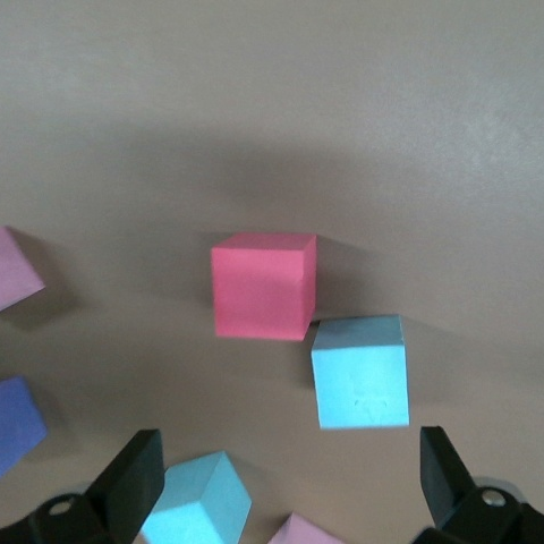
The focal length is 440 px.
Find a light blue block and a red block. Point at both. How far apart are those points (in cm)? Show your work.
Light blue block: at (357, 351), depth ≈ 28.8 cm
Red block: at (264, 272), depth ≈ 28.1 cm
Gap across the image ≈ 7.9 cm
Depth gap = 28.8 - 28.1 = 0.7 cm
Total distance = sqrt(gap across the image^2 + depth gap^2) = sqrt(7.9^2 + 0.7^2) = 7.9 cm
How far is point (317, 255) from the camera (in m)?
0.332
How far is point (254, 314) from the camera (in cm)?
28.9
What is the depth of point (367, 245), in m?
0.325
